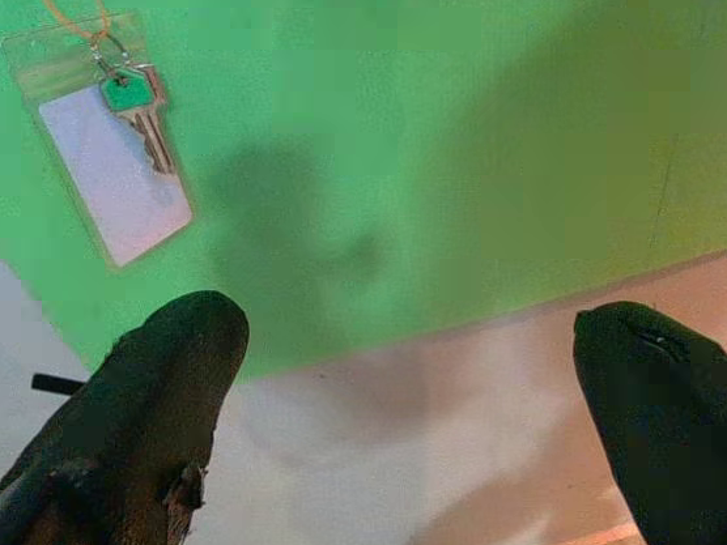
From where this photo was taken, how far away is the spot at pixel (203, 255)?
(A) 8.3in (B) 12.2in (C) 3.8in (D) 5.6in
B
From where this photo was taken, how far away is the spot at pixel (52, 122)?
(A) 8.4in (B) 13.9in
A
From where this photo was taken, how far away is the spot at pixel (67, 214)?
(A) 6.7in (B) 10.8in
B
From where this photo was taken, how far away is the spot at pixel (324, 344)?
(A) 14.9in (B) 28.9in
A
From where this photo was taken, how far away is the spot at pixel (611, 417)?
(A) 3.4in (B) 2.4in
A
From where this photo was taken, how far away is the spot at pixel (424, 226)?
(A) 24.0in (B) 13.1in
B
